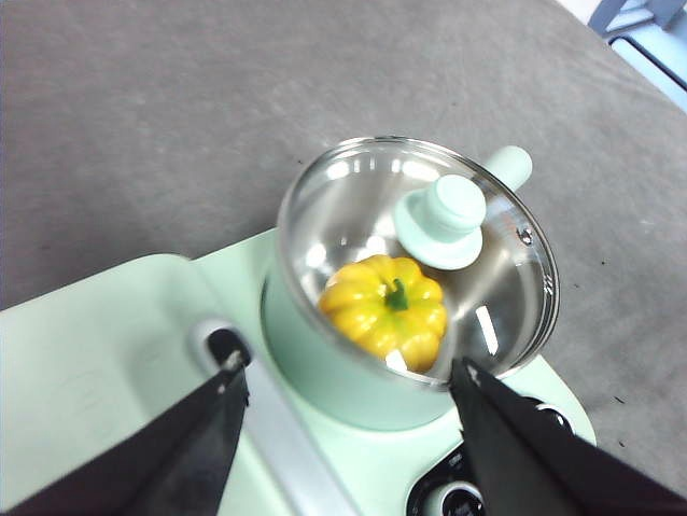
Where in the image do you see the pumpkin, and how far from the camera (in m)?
(384, 306), 0.284 m

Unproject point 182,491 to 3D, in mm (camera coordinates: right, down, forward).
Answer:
(-28, 41, 86)

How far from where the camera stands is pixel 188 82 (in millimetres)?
490

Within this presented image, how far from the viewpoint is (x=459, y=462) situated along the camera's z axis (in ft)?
0.96

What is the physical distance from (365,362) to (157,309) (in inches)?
4.70

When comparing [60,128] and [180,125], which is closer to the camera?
[60,128]

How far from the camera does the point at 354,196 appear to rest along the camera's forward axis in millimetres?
297

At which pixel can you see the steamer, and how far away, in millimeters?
(322,371), 252 millimeters

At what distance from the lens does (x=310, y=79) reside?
0.54 m

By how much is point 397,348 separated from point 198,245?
209 millimetres

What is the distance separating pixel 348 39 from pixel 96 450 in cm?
52.9

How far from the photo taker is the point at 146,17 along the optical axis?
1.720 feet

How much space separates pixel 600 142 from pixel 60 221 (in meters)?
0.61

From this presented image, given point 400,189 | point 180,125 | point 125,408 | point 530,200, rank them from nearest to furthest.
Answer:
point 125,408, point 400,189, point 180,125, point 530,200

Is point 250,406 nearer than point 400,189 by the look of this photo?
Yes

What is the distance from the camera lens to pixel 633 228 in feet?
1.81

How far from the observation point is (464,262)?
0.800 ft

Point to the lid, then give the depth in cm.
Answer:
(505, 310), 28.5 cm

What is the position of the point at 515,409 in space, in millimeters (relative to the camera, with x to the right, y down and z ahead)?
(32, 28, 91)

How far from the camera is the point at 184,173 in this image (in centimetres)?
43.1
